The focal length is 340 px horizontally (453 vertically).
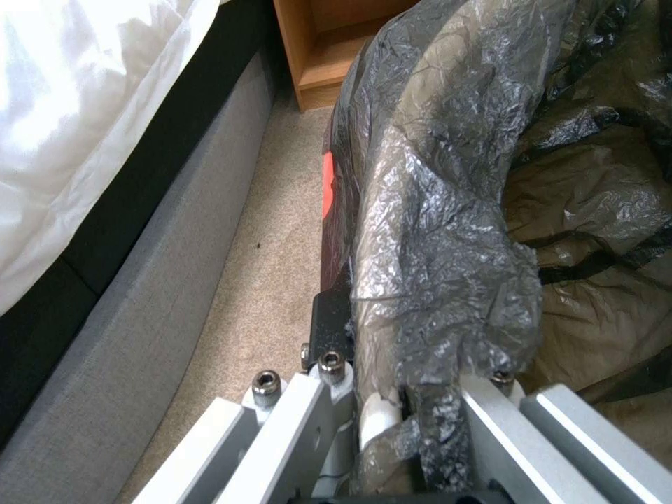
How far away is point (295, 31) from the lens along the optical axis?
0.866 meters

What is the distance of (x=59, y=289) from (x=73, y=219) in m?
0.066

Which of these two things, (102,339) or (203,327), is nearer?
(102,339)

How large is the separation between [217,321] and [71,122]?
1.096 feet

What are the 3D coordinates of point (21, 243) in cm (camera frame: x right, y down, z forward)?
(-32.7, -1.1, 35.2)

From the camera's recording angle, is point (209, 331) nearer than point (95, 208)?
No

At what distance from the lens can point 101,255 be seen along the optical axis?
45.7 centimetres

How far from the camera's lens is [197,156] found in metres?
0.591

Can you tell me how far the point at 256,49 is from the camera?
0.759 metres

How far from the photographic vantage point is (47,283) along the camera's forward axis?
397mm

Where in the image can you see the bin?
[433,211]

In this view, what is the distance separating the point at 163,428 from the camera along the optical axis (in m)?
0.541

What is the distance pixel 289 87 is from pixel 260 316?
0.619m

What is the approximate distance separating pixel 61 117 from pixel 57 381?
234mm

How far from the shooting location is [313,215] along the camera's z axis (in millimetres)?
719

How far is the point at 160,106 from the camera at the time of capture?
513 mm

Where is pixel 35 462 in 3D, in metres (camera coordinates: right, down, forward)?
(-0.339, 0.175, 0.384)
